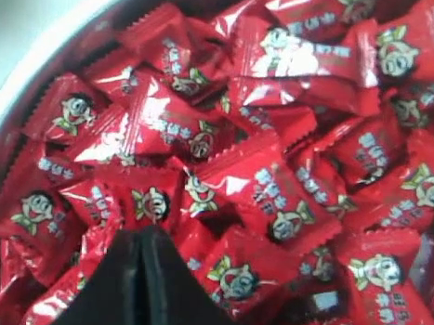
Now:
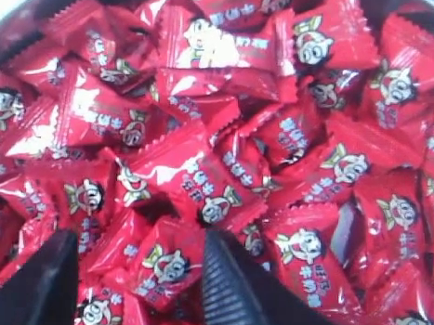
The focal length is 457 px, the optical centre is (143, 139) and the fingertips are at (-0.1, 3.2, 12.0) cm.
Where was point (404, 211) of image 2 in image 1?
out of view
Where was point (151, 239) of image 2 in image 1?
[218, 249]
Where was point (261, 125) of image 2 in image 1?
[338, 140]
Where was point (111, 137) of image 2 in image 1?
[179, 147]
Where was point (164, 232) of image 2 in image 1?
[233, 243]
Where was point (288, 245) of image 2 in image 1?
[363, 271]
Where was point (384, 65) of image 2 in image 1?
out of view
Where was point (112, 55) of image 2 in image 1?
[186, 63]
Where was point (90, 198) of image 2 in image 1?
[155, 207]
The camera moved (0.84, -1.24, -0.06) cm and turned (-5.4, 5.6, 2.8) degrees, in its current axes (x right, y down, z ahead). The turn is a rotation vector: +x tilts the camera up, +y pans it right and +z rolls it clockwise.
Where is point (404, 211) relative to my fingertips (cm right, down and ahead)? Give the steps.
Same point in image 1: out of view, so can't triangulate
Estimated depth ≈ 16.0 cm
Right of the camera = (x − centre x) × depth / focal length = (404 − 143) × 16.0 / 457 = 9.1 cm
Down from the camera = (y − centre y) × depth / focal length = (211 − 139) × 16.0 / 457 = 2.5 cm
From the fingertips = (right, down, depth) − fingertips = (9.1, 2.5, 16.0) − (-0.1, 3.2, 12.0) = (9.2, -0.7, 4.0) cm
Between the fingers? no
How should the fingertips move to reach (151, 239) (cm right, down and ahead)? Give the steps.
Same point in image 1: (218, 249)
Lens distortion: small
With the camera's turn undone = (218, 249) rotated by (5.4, -5.6, -2.8) degrees = (176, 201)
Disparity in y = 201 − 239 = -38 px
Pixels from centre = 201 − 139 = 62 px
Depth = (focal length × move down − pixels from centre × move ahead) / disparity = (457 × (-1.24) − 62 × (-0.06)) / (-38) = (-566.68 − (-3.72)) / (-38) = -562.96 / (-38) = 14.8 cm
Right of the camera = (x − centre x) × depth / focal length = (151 − 143) × 14.8 / 457 = 0.3 cm
Down from the camera = (y − centre y) × depth / focal length = (239 − 139) × 14.8 / 457 = 3.2 cm
From the fingertips = (right, down, depth) − fingertips = (0.3, 3.2, 14.8) − (-0.1, 3.2, 12.0) = (0.4, 0.0, 2.8) cm
Between the fingers? no
